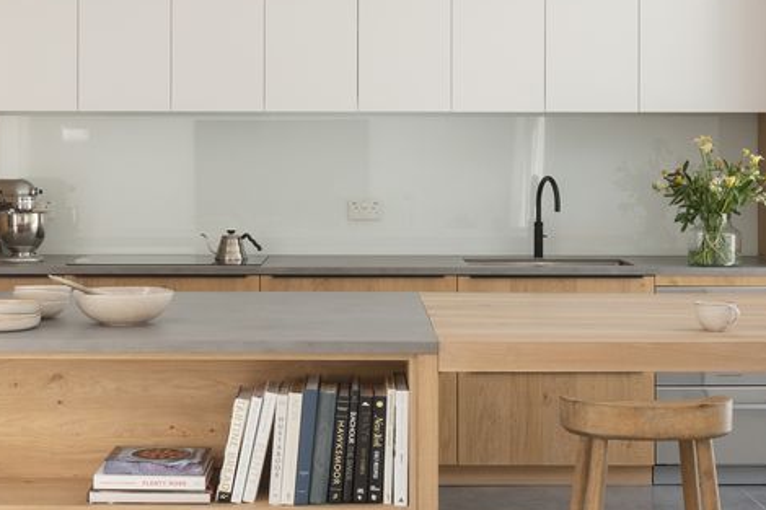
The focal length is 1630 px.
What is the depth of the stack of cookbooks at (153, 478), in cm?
352.5
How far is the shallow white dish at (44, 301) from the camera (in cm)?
377.9
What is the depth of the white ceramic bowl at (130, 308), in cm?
358.0
